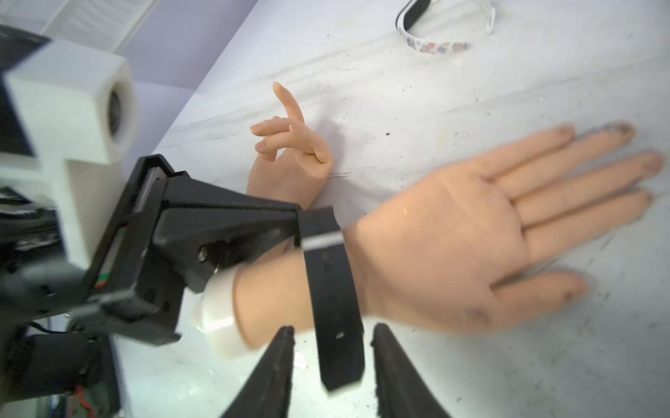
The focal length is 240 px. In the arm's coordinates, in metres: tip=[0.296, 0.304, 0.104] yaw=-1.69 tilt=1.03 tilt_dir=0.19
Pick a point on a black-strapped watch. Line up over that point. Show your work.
Black-strapped watch: pixel (338, 324)
Where the gripper would land: (341, 339)
Error right in the picture ≈ -0.001 m
Error up in the picture ≈ 0.005 m
Picture right, in the arm's axes = (cos(yaw), sin(yaw)) = (cos(-1.69), sin(-1.69)) = (-0.119, -0.993)
Picture up, in the arm's axes = (-sin(yaw), cos(yaw)) = (0.993, -0.119)
Move = error right × picture right + error up × picture up = -0.001 × (-0.119, -0.993) + 0.005 × (0.993, -0.119) = (0.005, 0.000) m
Target = tip + move = (0.296, 0.304) + (0.005, 0.000) = (0.301, 0.304) m
Length of the move = √(0.005² + 0.000²) = 0.005 m
Lined up to begin with (within 0.02 m)? 0.005 < 0.02, so yes
